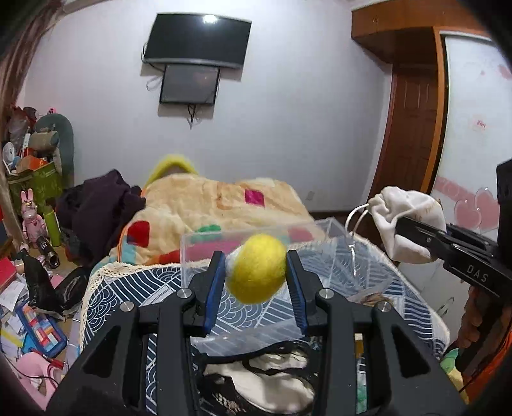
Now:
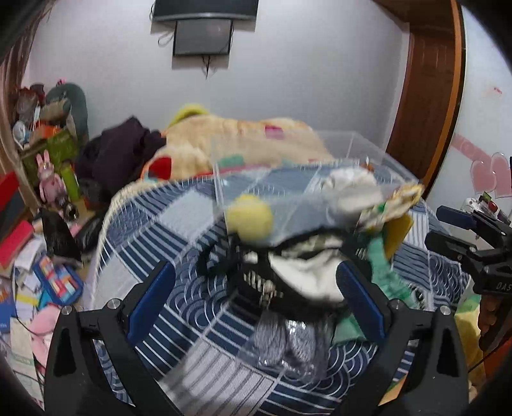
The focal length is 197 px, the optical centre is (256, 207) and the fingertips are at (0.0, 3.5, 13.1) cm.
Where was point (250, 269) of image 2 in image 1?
[217, 392]
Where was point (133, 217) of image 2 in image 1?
[110, 302]
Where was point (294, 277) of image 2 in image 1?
[256, 395]
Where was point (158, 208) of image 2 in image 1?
[133, 296]
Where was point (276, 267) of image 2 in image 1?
[239, 388]
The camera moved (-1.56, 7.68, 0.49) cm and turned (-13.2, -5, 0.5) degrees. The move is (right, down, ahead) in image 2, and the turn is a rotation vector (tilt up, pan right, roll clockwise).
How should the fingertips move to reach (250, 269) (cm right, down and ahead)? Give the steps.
Same point in image 1: (217, 392)
Lens distortion: too large to triangulate
Depth by eye ≈ 13.7 cm
Right of the camera ≈ -0.4 cm
Down from the camera ≈ 4.5 cm
From the fingertips = (right, down, depth) − fingertips = (-0.4, 4.5, 13.7) − (0.0, 3.5, 13.1) = (-0.4, 1.0, 0.6) cm
Would closing now pinch that exact spot? maybe
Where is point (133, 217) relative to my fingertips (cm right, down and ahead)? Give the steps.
Same point in image 1: (110, 302)
Lens distortion: too large to triangulate
Depth by eye ≈ 24.3 cm
Right of the camera ≈ -17.6 cm
Down from the camera ≈ 1.4 cm
From the fingertips = (right, down, depth) − fingertips = (-17.6, 1.4, 24.3) − (0.0, 3.5, 13.1) = (-17.6, -2.1, 11.2) cm
Would closing now pinch that exact spot? no
